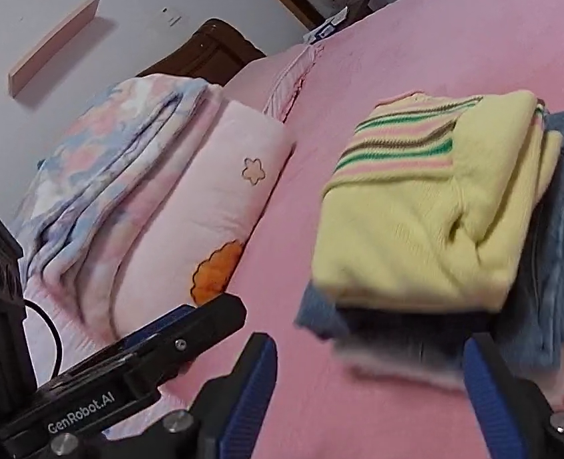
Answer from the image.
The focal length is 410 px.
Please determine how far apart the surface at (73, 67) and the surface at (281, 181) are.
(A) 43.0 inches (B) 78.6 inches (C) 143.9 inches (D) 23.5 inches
A

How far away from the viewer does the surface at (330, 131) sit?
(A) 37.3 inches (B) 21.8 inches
A

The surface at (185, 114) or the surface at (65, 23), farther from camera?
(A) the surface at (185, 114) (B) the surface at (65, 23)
B

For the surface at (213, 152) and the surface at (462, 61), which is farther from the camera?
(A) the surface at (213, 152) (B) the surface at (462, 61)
A

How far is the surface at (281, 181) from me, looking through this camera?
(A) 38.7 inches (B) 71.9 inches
A

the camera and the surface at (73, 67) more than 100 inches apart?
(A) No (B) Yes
A

